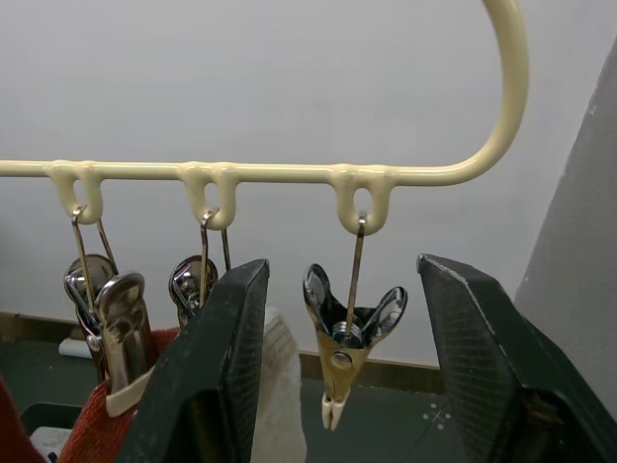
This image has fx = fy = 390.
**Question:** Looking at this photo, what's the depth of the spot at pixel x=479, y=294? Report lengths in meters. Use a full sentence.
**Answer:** The depth of the spot at pixel x=479, y=294 is 0.076 m.

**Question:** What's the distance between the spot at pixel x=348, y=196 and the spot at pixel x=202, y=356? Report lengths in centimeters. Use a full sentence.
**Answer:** Taking depth into account, the spot at pixel x=348, y=196 and the spot at pixel x=202, y=356 are 8.4 cm apart.

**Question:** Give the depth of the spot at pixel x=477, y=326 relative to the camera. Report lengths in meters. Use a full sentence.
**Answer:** The distance from the camera to the spot at pixel x=477, y=326 is 0.072 m.

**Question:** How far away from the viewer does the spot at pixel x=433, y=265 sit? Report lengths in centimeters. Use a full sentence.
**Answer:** The camera is separated from the spot at pixel x=433, y=265 by 9.9 cm.

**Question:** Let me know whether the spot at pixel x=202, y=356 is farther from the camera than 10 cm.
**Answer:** Nope

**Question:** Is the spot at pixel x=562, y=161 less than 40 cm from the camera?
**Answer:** Nope

